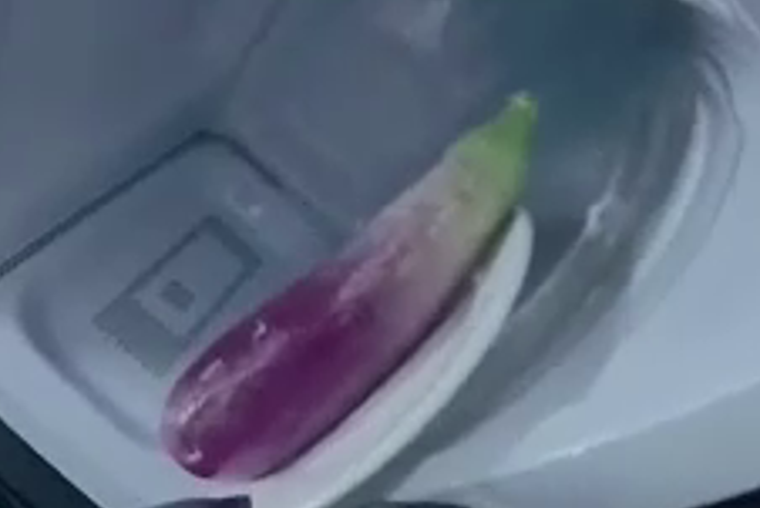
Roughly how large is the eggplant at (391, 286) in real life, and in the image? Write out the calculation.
Actual size ≈ 13.9 cm
Endpoints: (178, 463), (523, 179)
Apparent size = √((523 - 178)² + (463 - 179)²) = 447 px
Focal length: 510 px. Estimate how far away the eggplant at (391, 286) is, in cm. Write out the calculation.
Distance from the camera = focal length × actual size / apparent size = 510 × 13.9 / 447 = 15.9 cm
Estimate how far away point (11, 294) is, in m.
0.237
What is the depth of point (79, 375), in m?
0.245
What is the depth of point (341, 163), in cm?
38.9
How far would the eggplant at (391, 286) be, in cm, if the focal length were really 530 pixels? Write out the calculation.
Distance from the camera = focal length × actual size / apparent size = 530 × 13.9 / 447 = 16.5 cm
